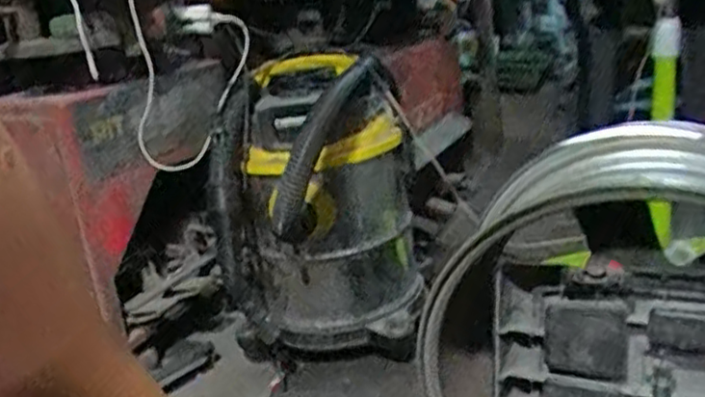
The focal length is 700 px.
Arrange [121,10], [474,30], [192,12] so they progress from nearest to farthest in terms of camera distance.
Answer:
[121,10] < [192,12] < [474,30]

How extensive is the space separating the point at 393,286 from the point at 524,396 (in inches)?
21.98

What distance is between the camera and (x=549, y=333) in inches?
24.83

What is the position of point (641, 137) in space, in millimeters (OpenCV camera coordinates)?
(288, -61, 696)

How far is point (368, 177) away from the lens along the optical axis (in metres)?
1.221

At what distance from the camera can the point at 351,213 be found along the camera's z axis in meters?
1.226

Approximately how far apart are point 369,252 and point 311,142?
0.301 m

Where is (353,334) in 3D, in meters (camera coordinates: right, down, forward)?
(0.002, 0.233, 1.197)

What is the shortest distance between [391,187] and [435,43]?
2.482 ft

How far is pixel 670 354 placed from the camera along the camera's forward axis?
1.945ft

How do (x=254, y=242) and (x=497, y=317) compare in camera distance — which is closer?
(x=497, y=317)

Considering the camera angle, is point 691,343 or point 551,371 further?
point 551,371

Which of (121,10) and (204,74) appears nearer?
(121,10)

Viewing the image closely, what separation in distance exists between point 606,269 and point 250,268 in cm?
71.9

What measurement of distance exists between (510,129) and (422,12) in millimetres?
557

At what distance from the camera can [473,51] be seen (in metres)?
2.476

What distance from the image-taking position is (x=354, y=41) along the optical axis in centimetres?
135.8

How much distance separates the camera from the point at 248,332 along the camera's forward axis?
1.200 metres

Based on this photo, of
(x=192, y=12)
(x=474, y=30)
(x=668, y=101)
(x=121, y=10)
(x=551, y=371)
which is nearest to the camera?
(x=551, y=371)

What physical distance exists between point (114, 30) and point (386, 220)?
0.540m

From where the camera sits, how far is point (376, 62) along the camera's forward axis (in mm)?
1197

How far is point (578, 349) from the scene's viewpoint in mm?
617

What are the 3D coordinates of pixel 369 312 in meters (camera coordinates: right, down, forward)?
(0.029, 0.197, 1.209)
